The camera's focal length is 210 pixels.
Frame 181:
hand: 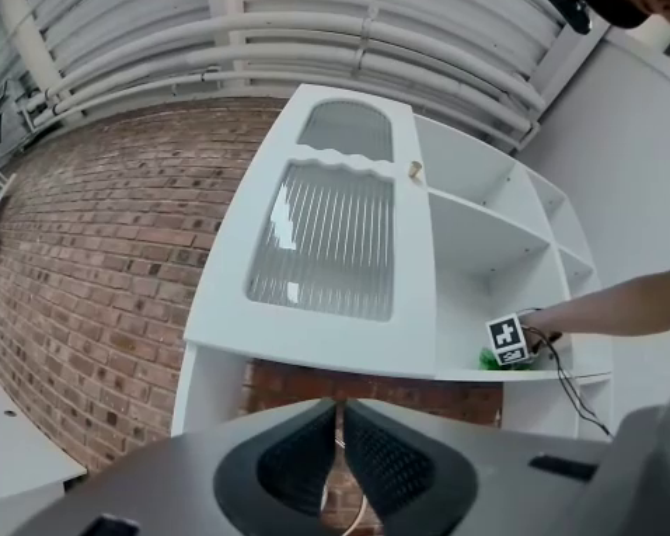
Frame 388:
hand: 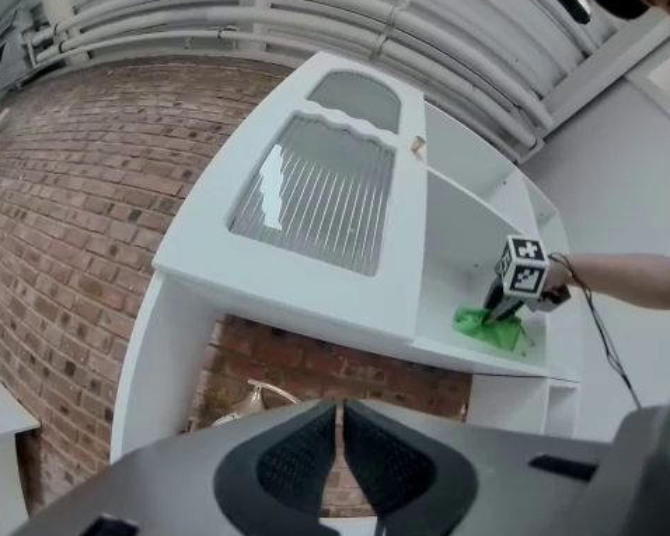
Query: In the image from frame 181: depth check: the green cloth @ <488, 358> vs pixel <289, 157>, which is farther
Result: The green cloth @ <488, 358> is more distant.
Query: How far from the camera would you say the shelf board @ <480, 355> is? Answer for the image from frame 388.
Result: It's 10.4 in away.
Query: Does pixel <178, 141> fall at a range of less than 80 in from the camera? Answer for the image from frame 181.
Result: yes
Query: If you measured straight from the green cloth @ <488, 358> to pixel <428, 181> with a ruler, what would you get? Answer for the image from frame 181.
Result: About 23.2 in, straight-line.
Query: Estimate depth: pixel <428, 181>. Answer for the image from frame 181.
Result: It's about 27.0 in away.
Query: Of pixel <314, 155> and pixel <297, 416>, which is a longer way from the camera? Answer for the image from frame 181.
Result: Pixel <314, 155> lies farther out.
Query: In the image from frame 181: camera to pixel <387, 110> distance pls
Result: About 18.4 in.
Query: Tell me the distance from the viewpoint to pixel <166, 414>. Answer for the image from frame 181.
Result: 15.3 in from the camera.
